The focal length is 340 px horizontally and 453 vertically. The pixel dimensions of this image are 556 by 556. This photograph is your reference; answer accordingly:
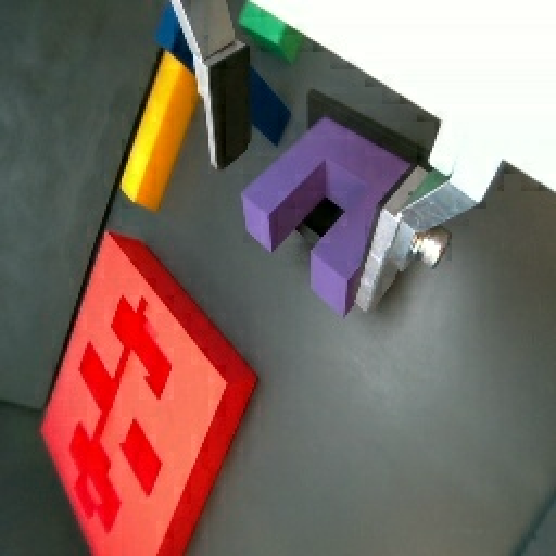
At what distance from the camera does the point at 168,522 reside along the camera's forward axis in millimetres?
325

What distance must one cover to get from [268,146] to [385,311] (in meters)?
0.180

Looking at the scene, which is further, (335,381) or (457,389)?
(335,381)

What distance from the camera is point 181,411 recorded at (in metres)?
0.327

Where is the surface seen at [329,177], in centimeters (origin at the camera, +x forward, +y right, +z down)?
(27.7, 4.7, -6.3)

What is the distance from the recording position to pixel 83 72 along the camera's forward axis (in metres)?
0.454

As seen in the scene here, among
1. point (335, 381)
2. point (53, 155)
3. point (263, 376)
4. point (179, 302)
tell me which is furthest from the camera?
point (53, 155)

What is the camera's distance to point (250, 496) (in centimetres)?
34.1

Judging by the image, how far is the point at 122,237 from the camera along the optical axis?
1.399 ft

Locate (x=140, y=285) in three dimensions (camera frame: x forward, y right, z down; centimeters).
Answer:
(37.4, -14.5, 0.4)

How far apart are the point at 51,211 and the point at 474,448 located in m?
0.551

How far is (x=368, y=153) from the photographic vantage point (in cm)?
26.9

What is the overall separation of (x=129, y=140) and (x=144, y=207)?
90 millimetres

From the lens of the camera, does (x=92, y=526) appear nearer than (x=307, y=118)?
No

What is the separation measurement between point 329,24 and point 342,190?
0.648ft

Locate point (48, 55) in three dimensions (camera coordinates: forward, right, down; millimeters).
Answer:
(442, -292, -222)

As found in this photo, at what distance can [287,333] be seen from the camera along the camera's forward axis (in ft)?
1.098

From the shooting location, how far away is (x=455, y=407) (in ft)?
0.837

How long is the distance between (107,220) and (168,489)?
321 millimetres

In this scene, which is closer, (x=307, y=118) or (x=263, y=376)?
(x=307, y=118)

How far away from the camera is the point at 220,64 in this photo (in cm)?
14.5

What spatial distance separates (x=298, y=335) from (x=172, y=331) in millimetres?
126

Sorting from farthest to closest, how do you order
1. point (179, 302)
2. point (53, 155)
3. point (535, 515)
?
point (53, 155), point (179, 302), point (535, 515)
